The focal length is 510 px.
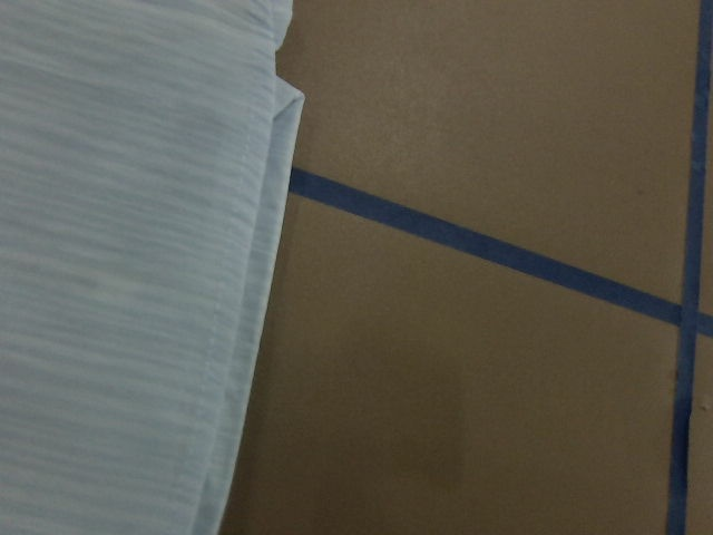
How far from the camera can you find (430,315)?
0.637 ft

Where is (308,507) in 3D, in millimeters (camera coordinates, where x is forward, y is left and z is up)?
(168, 16, -79)

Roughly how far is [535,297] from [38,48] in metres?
0.20

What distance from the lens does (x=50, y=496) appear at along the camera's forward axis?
0.465ft

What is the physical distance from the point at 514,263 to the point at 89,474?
165mm

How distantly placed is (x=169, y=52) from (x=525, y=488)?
0.658ft

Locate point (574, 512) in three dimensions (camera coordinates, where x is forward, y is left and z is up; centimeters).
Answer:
(19.6, -8.3, -9.4)

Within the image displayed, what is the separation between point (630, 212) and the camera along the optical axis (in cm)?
23.5

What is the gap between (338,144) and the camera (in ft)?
0.64

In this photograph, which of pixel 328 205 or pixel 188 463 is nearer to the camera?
pixel 188 463

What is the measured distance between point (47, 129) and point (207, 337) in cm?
8.1

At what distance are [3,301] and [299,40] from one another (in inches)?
5.27

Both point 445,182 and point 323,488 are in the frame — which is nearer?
point 323,488

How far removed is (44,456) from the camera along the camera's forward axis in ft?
0.47

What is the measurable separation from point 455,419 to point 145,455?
4.13 inches

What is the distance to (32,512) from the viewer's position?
14.0 cm

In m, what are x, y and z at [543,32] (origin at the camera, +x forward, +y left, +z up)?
(0.240, -0.086, 0.109)

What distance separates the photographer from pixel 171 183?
0.547 feet

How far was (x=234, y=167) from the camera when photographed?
0.17 m

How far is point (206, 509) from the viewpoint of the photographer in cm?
15.5

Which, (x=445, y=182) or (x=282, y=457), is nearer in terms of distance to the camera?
(x=282, y=457)

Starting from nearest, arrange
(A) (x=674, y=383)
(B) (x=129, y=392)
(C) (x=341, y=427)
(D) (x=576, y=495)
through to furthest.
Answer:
1. (B) (x=129, y=392)
2. (C) (x=341, y=427)
3. (D) (x=576, y=495)
4. (A) (x=674, y=383)

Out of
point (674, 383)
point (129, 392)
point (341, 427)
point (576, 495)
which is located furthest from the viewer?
point (674, 383)
